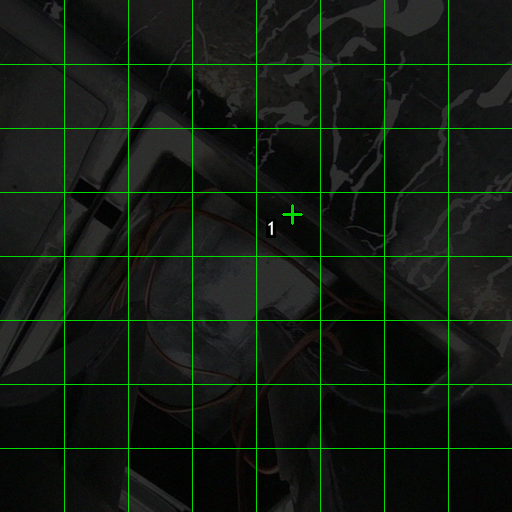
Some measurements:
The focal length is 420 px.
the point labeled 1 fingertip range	0.05 metres
